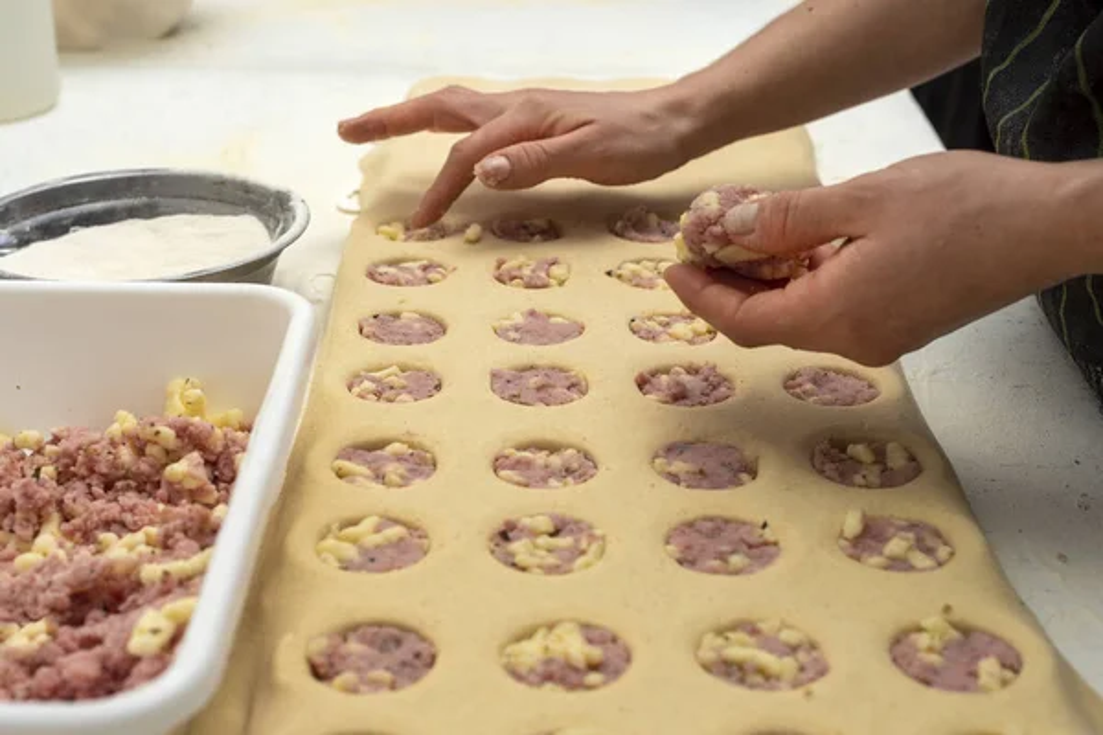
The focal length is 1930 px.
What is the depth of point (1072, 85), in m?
0.78
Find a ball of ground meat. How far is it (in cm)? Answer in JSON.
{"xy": [723, 236], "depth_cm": 74.3}
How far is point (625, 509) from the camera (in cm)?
70.1
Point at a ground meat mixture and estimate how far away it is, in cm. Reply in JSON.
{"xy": [956, 658], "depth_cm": 64.0}
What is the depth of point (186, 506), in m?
0.67
